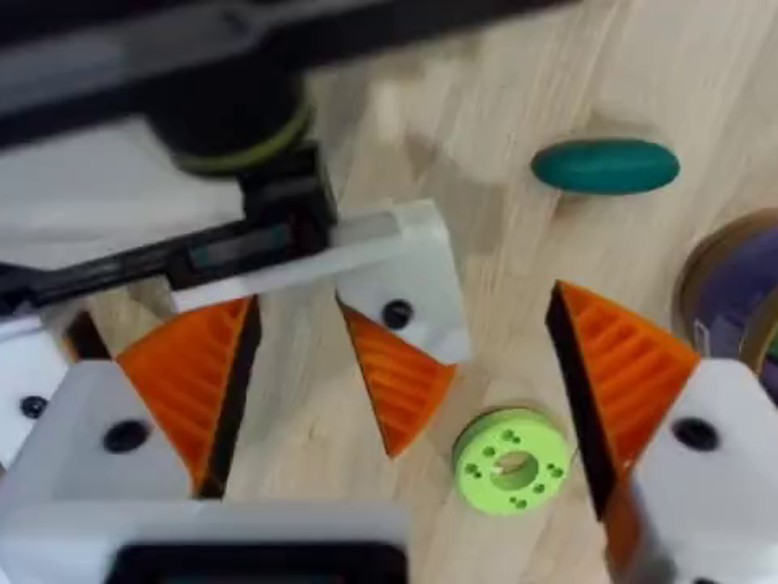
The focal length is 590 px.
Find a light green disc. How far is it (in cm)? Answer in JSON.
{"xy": [512, 453], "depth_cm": 46.5}
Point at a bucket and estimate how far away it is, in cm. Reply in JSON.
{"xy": [775, 252], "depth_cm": 36.3}
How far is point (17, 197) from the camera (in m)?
0.108
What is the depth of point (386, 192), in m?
0.374
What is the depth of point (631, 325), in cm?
18.6
